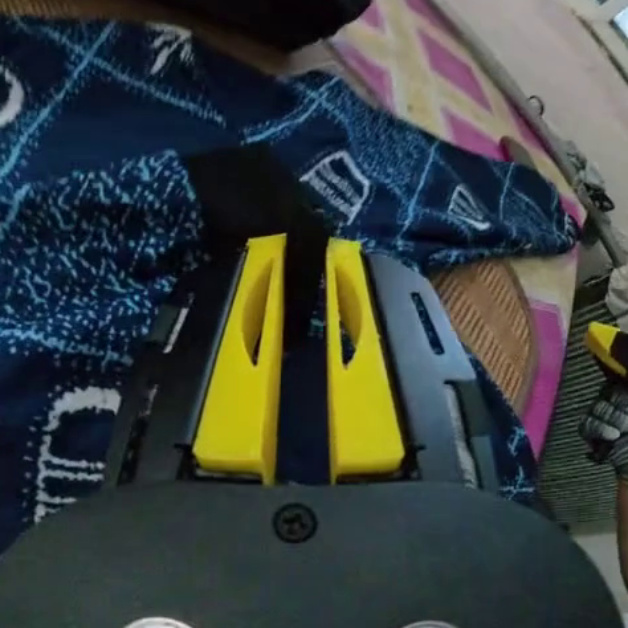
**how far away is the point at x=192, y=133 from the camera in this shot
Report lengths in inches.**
Approximately 8.7 in

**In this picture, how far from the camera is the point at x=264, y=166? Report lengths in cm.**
Approximately 21.2 cm

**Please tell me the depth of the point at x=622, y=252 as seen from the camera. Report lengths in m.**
Approximately 0.932 m

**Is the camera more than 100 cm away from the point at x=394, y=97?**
Nope

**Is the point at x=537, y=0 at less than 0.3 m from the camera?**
Nope

